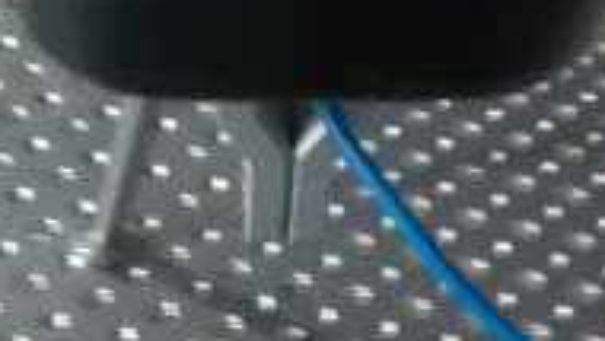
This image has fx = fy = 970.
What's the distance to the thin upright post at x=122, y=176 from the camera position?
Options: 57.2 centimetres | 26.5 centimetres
26.5 centimetres
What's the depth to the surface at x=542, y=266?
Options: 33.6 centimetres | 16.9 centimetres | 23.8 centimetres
33.6 centimetres
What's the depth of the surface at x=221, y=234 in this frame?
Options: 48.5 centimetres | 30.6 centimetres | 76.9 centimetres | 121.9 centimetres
30.6 centimetres
